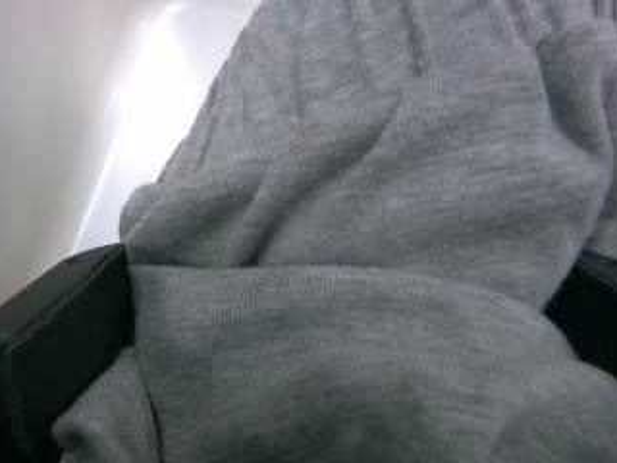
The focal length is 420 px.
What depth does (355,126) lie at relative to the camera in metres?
0.072

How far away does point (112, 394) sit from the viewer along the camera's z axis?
0.233 ft

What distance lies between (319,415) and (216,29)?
14.6 cm

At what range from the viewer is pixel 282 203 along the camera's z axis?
0.076m

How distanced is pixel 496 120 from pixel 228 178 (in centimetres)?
4.8

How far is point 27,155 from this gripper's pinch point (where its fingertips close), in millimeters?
109

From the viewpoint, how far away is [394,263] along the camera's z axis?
70 mm

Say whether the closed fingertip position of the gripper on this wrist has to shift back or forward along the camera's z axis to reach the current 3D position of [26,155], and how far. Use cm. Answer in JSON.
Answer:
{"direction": "forward", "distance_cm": 2.6}

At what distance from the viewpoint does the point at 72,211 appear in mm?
135

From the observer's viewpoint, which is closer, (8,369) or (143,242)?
(8,369)

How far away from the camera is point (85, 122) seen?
143mm

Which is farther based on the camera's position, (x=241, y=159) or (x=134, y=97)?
(x=134, y=97)

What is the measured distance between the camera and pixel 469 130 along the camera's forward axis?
7.0 cm

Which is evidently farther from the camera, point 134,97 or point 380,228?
point 134,97

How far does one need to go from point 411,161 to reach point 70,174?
0.119 m

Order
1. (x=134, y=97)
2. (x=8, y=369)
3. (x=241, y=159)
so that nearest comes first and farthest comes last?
(x=8, y=369)
(x=241, y=159)
(x=134, y=97)

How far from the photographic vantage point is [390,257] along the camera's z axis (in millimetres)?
70

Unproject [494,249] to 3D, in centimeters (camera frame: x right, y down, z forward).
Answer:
(3.1, 0.3, 7.1)

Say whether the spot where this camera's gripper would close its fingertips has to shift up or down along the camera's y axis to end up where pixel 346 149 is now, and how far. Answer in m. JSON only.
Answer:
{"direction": "up", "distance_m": 0.021}

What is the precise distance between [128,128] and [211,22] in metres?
0.053

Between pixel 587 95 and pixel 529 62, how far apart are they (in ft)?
0.037

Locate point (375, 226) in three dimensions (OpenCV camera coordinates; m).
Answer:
(0.011, -0.001, 0.071)

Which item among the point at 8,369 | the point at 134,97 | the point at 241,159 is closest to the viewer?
the point at 8,369

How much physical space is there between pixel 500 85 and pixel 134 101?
0.405ft

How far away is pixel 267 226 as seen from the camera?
78mm

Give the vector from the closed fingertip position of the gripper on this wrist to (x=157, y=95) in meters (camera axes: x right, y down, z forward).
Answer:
(-0.060, -0.055, 0.035)

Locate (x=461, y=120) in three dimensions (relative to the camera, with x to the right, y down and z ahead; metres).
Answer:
(0.025, -0.018, 0.069)
